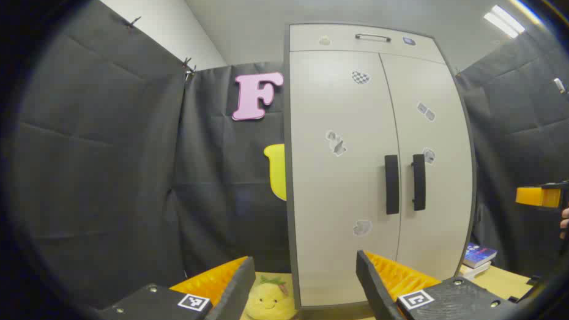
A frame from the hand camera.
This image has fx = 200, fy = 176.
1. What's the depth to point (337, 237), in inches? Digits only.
17.3
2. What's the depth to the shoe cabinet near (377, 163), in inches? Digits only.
17.5
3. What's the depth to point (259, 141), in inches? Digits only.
40.0
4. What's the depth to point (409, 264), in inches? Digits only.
15.9
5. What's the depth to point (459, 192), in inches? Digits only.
15.8
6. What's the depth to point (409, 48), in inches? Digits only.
18.1
